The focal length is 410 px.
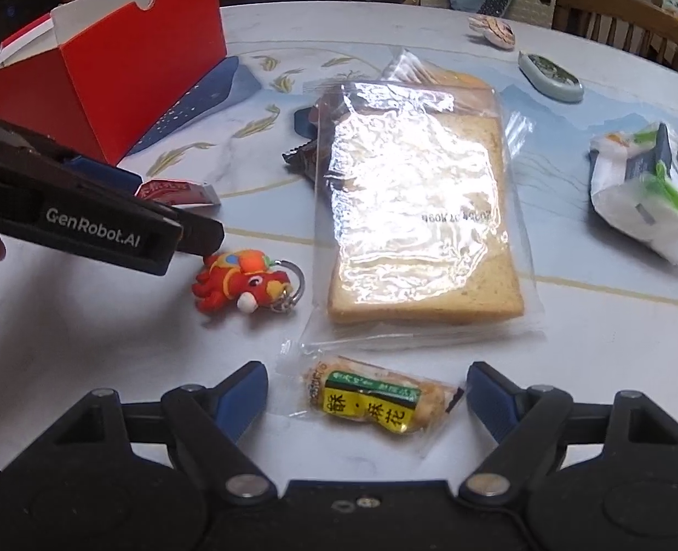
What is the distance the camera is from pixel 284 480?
141 millimetres

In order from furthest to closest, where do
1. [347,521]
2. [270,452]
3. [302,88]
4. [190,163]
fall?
[302,88] > [190,163] > [270,452] > [347,521]

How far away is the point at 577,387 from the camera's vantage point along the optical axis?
154 millimetres

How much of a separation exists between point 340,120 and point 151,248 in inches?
4.32

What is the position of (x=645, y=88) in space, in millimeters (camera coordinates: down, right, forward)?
(-224, 359, 346)

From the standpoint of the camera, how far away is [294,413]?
15.8 centimetres

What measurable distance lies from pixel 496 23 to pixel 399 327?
39.0 centimetres

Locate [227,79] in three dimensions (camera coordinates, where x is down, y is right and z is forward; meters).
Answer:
(-0.186, -0.109, 0.349)

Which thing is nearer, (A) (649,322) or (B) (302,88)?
(A) (649,322)

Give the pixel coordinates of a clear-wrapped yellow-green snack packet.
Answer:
[378,400]

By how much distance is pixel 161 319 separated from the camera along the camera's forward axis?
0.618ft

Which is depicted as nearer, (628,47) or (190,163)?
(190,163)

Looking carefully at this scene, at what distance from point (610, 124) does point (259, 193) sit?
0.303 metres

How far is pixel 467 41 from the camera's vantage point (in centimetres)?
39.2

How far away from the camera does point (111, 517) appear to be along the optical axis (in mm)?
45

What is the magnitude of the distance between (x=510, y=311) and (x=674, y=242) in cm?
12.2

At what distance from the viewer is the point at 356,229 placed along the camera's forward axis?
17.0 centimetres

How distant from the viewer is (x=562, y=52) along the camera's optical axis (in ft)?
1.277
